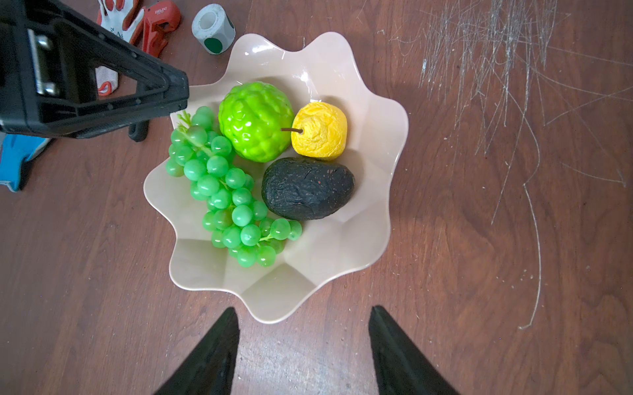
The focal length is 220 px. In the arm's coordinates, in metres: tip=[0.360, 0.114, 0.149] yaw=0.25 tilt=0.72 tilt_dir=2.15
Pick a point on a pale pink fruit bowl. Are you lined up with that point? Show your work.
Pale pink fruit bowl: pixel (309, 274)
Spot straight below the gripper: (332, 283)
Offset right in the image ≈ -0.022 m
Offset up in the image ≈ 0.004 m
Image right, in the arm's axes = (cos(yaw), sin(yaw)) = (cos(0.25), sin(0.25)) = (0.969, 0.247)
Image up, in the arm's axes = (-sin(yaw), cos(yaw)) = (-0.247, 0.969)
Move = offset right × image right + offset up × image up = -0.022 × (0.969, 0.247) + 0.004 × (-0.247, 0.969) = (-0.022, -0.002) m
Target = tip + move = (0.360, 0.114) + (-0.022, -0.002) = (0.338, 0.112) m
Length of the move = √((-0.022)² + (-0.002)²) = 0.022 m
Lined up (within 0.02 m)? 0.022 ≥ 0.02, so no
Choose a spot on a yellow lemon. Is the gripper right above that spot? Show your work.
Yellow lemon: pixel (318, 135)
Spot straight below the gripper: (332, 283)
Offset right in the image ≈ -0.006 m
Offset up in the image ≈ 0.113 m
Image right, in the arm's axes = (cos(yaw), sin(yaw)) = (cos(0.25), sin(0.25)) = (0.969, 0.247)
Image up, in the arm's axes = (-sin(yaw), cos(yaw)) = (-0.247, 0.969)
Move = offset right × image right + offset up × image up = -0.006 × (0.969, 0.247) + 0.113 × (-0.247, 0.969) = (-0.034, 0.108) m
Target = tip + move = (0.360, 0.114) + (-0.034, 0.108) = (0.326, 0.222) m
Length of the move = √((-0.034)² + 0.108²) = 0.113 m
Lined up (within 0.02 m)? 0.113 ≥ 0.02, so no
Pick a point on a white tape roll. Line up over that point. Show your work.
White tape roll: pixel (213, 28)
Spot straight below the gripper: (332, 283)
Offset right in the image ≈ -0.157 m
Offset up in the image ≈ 0.298 m
Image right, in the arm's axes = (cos(yaw), sin(yaw)) = (cos(0.25), sin(0.25)) = (0.969, 0.247)
Image up, in the arm's axes = (-sin(yaw), cos(yaw)) = (-0.247, 0.969)
Move = offset right × image right + offset up × image up = -0.157 × (0.969, 0.247) + 0.298 × (-0.247, 0.969) = (-0.226, 0.250) m
Target = tip + move = (0.360, 0.114) + (-0.226, 0.250) = (0.134, 0.364) m
Length of the move = √((-0.226)² + 0.250²) = 0.337 m
Lined up before moving (within 0.02 m)? 0.337 ≥ 0.02, so no
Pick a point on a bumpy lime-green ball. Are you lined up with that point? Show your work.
Bumpy lime-green ball: pixel (256, 119)
Spot straight below the gripper: (332, 283)
Offset right in the image ≈ -0.059 m
Offset up in the image ≈ 0.129 m
Image right, in the arm's axes = (cos(yaw), sin(yaw)) = (cos(0.25), sin(0.25)) = (0.969, 0.247)
Image up, in the arm's axes = (-sin(yaw), cos(yaw)) = (-0.247, 0.969)
Move = offset right × image right + offset up × image up = -0.059 × (0.969, 0.247) + 0.129 × (-0.247, 0.969) = (-0.089, 0.110) m
Target = tip + move = (0.360, 0.114) + (-0.089, 0.110) = (0.271, 0.224) m
Length of the move = √((-0.089)² + 0.110²) = 0.141 m
Lined up (within 0.02 m)? 0.141 ≥ 0.02, so no
